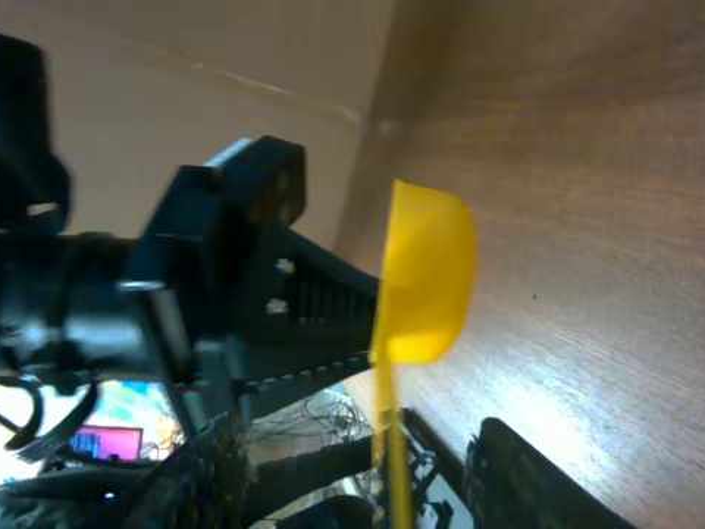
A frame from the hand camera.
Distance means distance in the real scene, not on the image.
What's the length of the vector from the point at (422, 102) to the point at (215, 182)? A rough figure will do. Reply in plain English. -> Just about 51 cm.
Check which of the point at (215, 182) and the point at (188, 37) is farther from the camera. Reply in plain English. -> I think the point at (188, 37).
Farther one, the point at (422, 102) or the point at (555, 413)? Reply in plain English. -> The point at (422, 102), by depth.
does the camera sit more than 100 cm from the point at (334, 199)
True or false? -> false
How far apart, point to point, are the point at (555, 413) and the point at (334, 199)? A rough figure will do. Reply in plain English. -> My estimate is 56 cm.
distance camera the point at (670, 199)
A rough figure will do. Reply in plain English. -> 28 cm, roughly.
